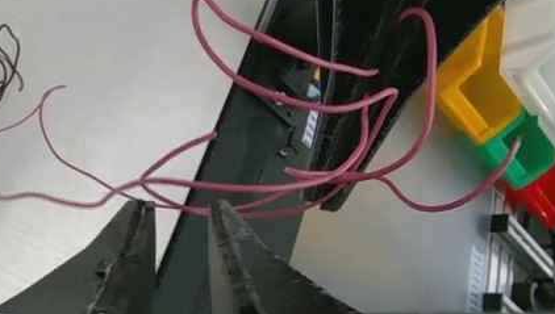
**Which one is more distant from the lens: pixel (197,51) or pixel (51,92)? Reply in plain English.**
Pixel (197,51), by depth.

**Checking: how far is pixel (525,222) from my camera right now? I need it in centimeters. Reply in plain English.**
100.0cm.

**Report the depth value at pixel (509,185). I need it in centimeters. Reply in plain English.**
Roughly 92.6cm.

